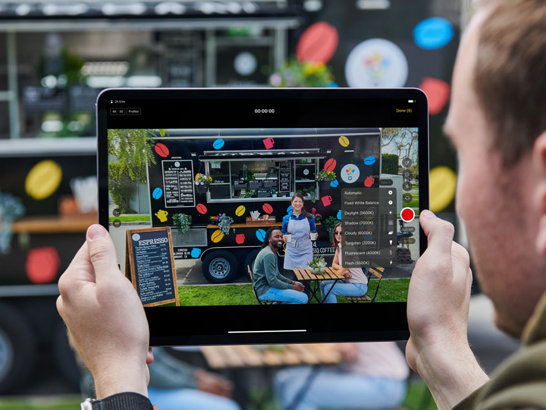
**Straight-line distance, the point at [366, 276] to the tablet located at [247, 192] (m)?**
0.128 metres

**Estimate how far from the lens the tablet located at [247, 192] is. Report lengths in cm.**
73.5 centimetres

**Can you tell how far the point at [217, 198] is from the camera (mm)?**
735 millimetres

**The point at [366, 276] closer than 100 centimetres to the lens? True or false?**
true

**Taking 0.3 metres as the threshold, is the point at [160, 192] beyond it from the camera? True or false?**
true

